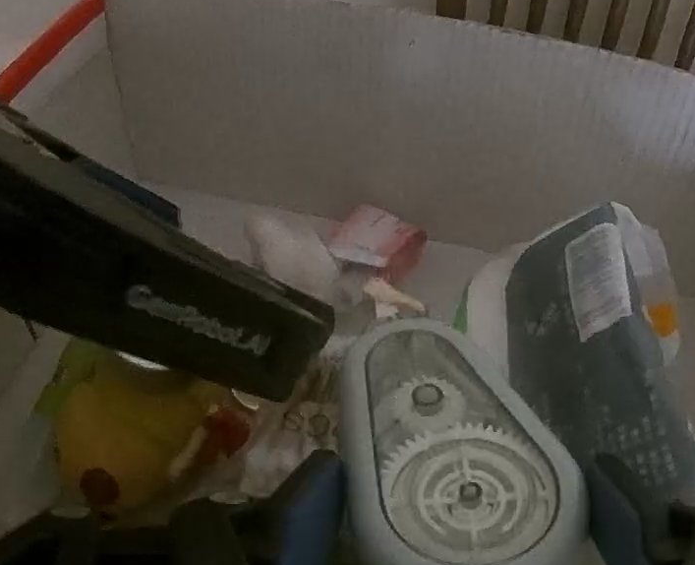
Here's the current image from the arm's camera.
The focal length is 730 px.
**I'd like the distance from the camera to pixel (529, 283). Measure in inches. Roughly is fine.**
The range from the camera to pixel (529, 283) is 8 in.

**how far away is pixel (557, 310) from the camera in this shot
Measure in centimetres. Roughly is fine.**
The camera sees pixel (557, 310) at a depth of 19 cm.

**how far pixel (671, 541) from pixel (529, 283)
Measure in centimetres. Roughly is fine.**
The segment joining pixel (671, 541) and pixel (529, 283) has a length of 13 cm.

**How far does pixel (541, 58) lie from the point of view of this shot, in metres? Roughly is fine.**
Pixel (541, 58) appears at a camera distance of 0.24 m.

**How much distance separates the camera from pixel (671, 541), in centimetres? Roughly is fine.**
The estimated depth of pixel (671, 541) from the camera is 9 cm.

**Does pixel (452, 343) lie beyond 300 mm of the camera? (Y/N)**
N

